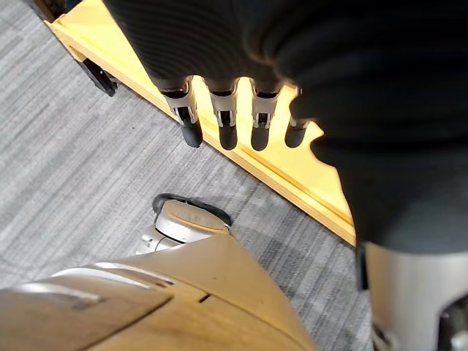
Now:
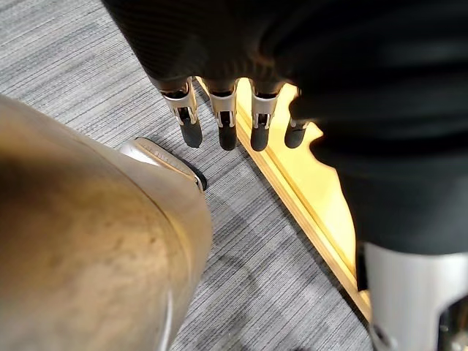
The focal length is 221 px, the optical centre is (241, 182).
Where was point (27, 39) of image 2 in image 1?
[46, 147]
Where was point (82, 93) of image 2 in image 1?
[101, 176]
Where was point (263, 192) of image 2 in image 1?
[290, 210]
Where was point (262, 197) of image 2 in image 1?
[290, 216]
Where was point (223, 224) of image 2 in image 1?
[260, 254]
